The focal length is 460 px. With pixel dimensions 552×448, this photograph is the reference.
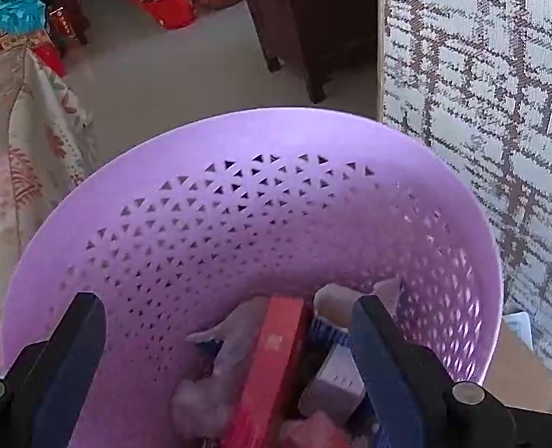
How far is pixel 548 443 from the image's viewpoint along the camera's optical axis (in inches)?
2.69

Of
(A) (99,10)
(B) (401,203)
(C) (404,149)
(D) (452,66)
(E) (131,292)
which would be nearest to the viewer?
(C) (404,149)

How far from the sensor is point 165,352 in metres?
0.313

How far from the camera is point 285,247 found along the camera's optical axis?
0.315 m

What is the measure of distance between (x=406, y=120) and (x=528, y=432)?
0.464 metres

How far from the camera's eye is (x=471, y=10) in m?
0.346

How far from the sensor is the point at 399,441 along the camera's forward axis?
8.2 centimetres

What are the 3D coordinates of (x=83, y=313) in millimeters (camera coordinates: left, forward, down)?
(47, 104, 23)

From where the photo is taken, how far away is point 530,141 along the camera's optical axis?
1.167 ft

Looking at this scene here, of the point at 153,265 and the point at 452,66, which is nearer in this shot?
the point at 153,265

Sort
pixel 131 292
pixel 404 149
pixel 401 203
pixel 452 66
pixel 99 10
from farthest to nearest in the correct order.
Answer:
pixel 99 10, pixel 452 66, pixel 131 292, pixel 401 203, pixel 404 149

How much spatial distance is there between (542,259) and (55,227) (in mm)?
421

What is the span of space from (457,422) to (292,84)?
1.749 meters

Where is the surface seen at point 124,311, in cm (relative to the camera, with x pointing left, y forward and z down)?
(9.3, 26.9, 5.6)

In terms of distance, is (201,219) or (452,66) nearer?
(201,219)

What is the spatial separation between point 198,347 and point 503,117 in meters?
0.332

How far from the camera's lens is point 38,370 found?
0.080m

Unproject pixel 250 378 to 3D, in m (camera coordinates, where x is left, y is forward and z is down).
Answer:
(0.015, 0.283, 0.101)

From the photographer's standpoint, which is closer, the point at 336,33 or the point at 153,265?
the point at 153,265

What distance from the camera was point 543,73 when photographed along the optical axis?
313mm

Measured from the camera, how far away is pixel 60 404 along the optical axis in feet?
0.261

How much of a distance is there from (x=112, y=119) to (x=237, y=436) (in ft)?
6.168

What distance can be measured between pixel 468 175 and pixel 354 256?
22.6 cm
